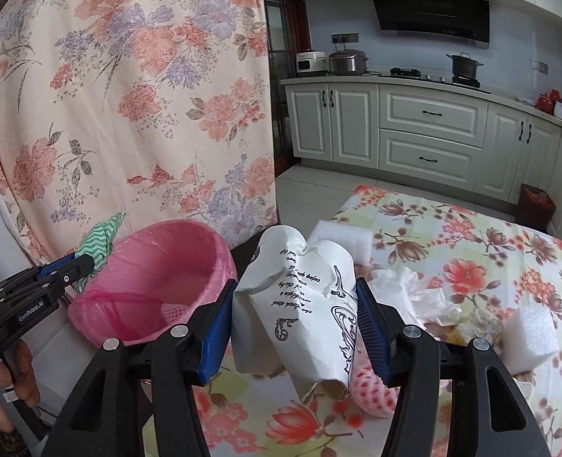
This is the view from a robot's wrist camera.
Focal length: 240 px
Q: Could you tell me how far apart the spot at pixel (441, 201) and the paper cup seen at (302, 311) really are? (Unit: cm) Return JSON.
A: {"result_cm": 174}
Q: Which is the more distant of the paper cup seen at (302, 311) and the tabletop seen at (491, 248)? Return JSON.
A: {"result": "tabletop"}
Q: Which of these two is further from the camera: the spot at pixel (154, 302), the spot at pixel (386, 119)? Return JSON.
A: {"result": "spot at pixel (386, 119)"}
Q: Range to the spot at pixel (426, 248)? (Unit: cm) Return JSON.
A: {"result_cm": 34}
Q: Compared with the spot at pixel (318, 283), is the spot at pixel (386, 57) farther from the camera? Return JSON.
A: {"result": true}
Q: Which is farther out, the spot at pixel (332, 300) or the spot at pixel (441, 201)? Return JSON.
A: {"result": "spot at pixel (441, 201)"}
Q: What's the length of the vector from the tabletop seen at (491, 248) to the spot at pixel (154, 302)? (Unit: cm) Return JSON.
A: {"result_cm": 63}
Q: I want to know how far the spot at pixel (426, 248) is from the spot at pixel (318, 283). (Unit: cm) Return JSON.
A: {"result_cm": 33}
